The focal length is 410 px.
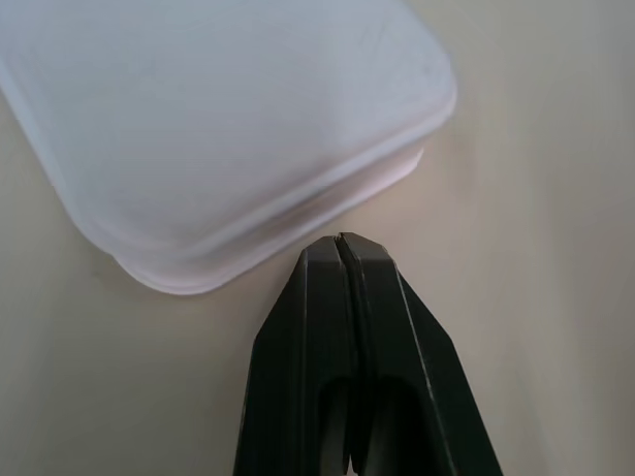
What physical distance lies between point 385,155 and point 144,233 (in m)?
0.054

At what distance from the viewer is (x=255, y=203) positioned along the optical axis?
8.0 cm

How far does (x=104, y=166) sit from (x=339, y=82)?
0.053 meters

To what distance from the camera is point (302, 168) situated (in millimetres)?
83

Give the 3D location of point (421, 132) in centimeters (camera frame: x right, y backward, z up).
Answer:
(2.5, -9.8, 2.5)

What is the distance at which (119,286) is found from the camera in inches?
3.71

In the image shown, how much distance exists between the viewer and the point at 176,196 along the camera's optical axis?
0.076m

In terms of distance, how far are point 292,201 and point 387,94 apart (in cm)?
3.5

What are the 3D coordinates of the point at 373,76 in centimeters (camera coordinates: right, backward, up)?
(1.3, -9.5, 3.8)

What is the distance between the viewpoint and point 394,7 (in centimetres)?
10.3

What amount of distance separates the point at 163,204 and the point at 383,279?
0.043 metres

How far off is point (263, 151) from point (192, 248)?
24 millimetres

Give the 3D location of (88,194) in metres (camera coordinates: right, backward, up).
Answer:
(-0.043, -0.076, 0.008)

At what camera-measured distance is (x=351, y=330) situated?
62 mm

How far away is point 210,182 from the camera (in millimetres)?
78

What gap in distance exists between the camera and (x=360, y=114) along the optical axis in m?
0.091

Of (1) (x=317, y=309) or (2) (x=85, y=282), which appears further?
(2) (x=85, y=282)

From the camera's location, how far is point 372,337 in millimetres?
60
